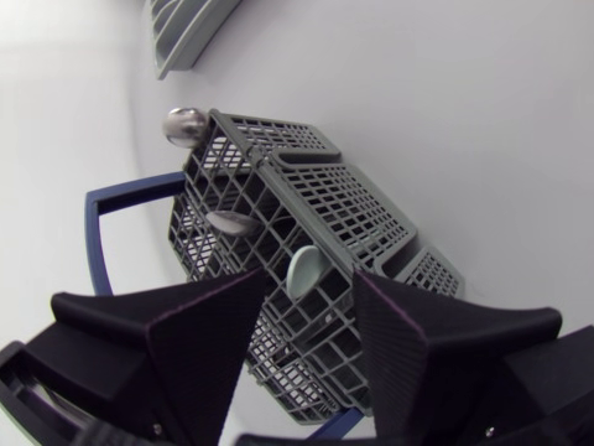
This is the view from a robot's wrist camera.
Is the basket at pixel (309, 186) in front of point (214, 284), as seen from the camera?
no

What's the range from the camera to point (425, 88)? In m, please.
around 0.193 meters

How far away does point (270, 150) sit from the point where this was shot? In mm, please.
around 187 millimeters

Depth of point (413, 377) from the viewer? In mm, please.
around 46 millimeters

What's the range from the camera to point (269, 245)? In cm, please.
around 17.1 centimeters

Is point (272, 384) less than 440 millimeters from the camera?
yes

